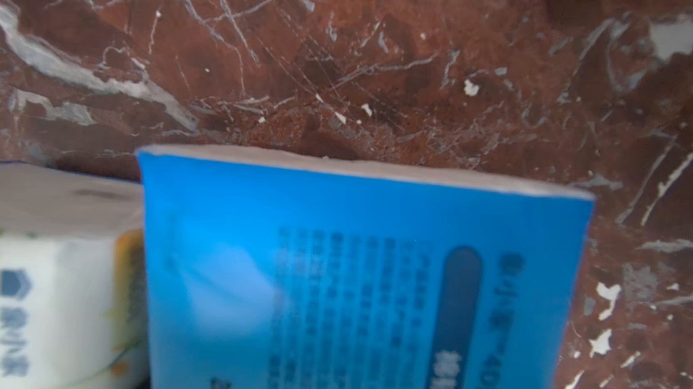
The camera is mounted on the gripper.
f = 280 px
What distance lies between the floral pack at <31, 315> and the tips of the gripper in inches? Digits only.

3.1

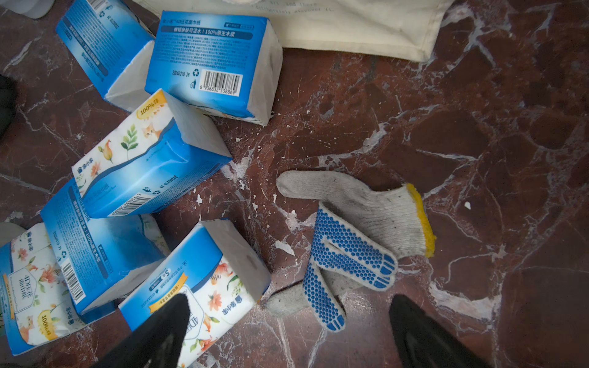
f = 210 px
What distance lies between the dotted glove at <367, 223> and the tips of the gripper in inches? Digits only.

6.2

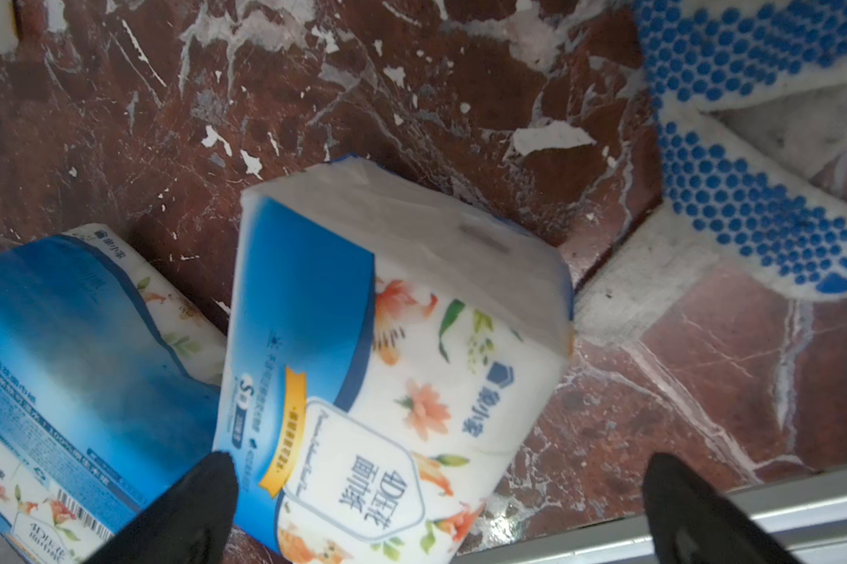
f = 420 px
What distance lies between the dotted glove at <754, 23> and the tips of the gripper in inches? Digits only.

4.9

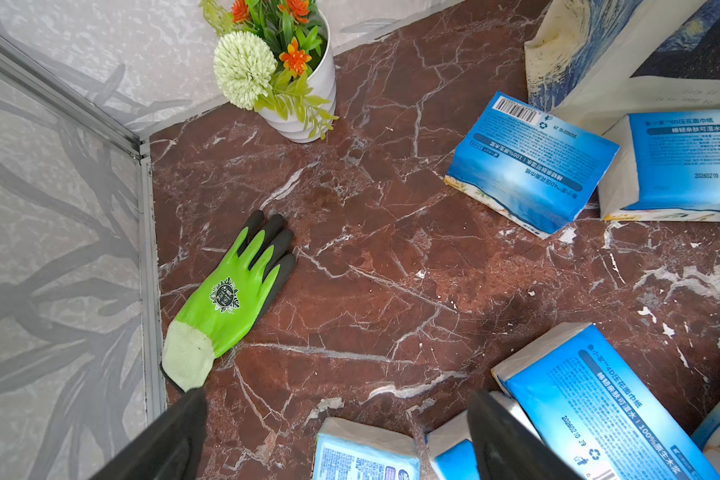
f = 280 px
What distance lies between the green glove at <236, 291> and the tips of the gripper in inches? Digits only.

12.1

